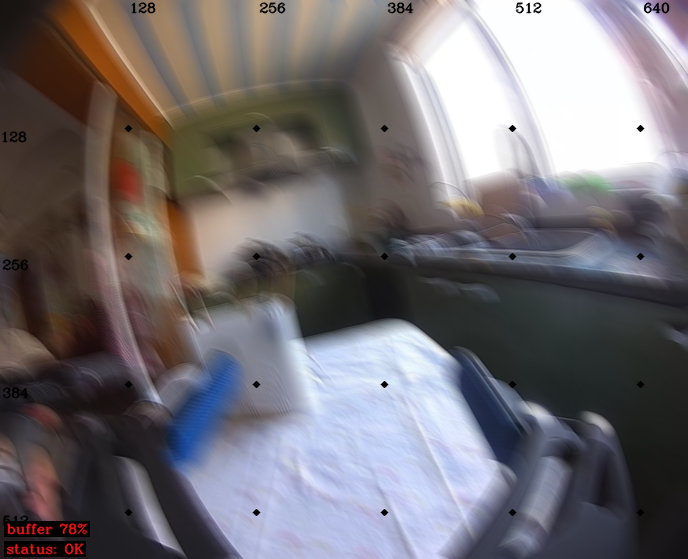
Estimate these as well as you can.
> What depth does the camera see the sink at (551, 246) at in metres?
0.75 metres
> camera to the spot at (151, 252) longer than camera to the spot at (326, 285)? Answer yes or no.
no
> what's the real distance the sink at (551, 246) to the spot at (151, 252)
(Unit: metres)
2.12 metres
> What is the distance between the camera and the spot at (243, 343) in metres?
0.31 metres
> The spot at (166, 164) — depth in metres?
1.73 metres
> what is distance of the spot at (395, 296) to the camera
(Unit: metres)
1.27 metres
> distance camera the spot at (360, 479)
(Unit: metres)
0.20 metres
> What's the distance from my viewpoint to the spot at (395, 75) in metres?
1.47 metres
